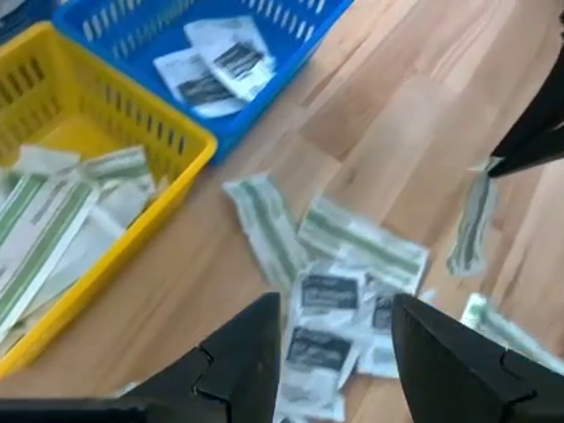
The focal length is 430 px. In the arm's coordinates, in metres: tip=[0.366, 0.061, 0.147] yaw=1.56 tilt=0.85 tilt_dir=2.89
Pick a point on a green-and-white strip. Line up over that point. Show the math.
Green-and-white strip: at (338, 233)
Where the gripper would land: (250, 392)
Gap right in the picture ≈ 0.051 m
Gap up in the picture ≈ 0.098 m
Picture right, in the arm's axes = (cos(yaw), sin(yaw)) = (cos(1.56), sin(1.56)) = (0.011, 1.000)
Picture up, in the arm's axes = (-sin(yaw), cos(yaw)) = (-1.000, 0.011)
Move = gap right × picture right + gap up × picture up = 0.051 × (0.011, 1.000) + 0.098 × (-1.000, 0.011) = (-0.097, 0.052) m
New position = tip + move = (0.366, 0.061) + (-0.097, 0.052) = (0.269, 0.113) m
Distance to move = √((-0.097)² + 0.052²) = 0.110 m
Lined up before moving (within 0.02 m)? 0.110 ≥ 0.02, so no
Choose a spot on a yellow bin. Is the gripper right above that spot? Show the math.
Yellow bin: at (43, 95)
Where the gripper would land: (250, 392)
Gap right in the picture ≈ -0.129 m
Gap up in the picture ≈ 0.149 m
Picture right, in the arm's axes = (cos(yaw), sin(yaw)) = (cos(1.56), sin(1.56)) = (0.011, 1.000)
Picture up, in the arm's axes = (-sin(yaw), cos(yaw)) = (-1.000, 0.011)
Move = gap right × picture right + gap up × picture up = -0.129 × (0.011, 1.000) + 0.149 × (-1.000, 0.011) = (-0.150, -0.127) m
New position = tip + move = (0.366, 0.061) + (-0.150, -0.127) = (0.216, -0.066) m
Distance to move = √((-0.150)² + (-0.127)²) = 0.197 m
Lined up (within 0.02 m)? 0.197 ≥ 0.02, so no
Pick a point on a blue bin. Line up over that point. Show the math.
Blue bin: at (128, 31)
Where the gripper would land: (250, 392)
Gap right in the picture ≈ -0.093 m
Gap up in the picture ≈ 0.206 m
Picture right, in the arm's axes = (cos(yaw), sin(yaw)) = (cos(1.56), sin(1.56)) = (0.011, 1.000)
Picture up, in the arm's axes = (-sin(yaw), cos(yaw)) = (-1.000, 0.011)
Move = gap right × picture right + gap up × picture up = -0.093 × (0.011, 1.000) + 0.206 × (-1.000, 0.011) = (-0.207, -0.091) m
New position = tip + move = (0.366, 0.061) + (-0.207, -0.091) = (0.159, -0.030) m
Distance to move = √((-0.207)² + (-0.091)²) = 0.226 m
Lined up before moving (within 0.02 m)? 0.226 ≥ 0.02, so no
